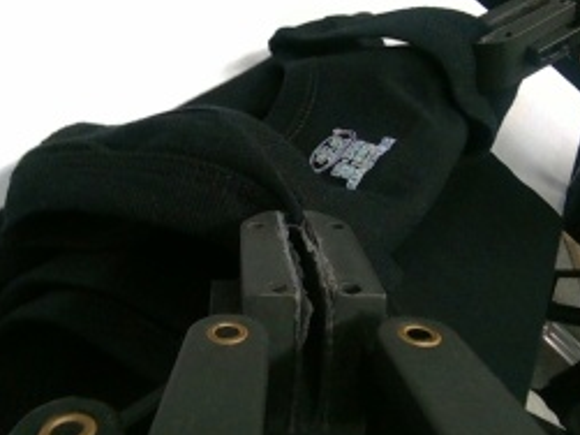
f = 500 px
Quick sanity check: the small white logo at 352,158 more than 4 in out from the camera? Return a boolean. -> true
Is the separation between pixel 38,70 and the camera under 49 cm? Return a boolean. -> true
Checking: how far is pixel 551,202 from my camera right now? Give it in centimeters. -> 36.2 cm
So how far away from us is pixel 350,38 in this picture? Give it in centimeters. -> 22.4 cm
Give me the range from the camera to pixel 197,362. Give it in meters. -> 0.064 m
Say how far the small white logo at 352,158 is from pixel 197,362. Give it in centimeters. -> 13.1 cm
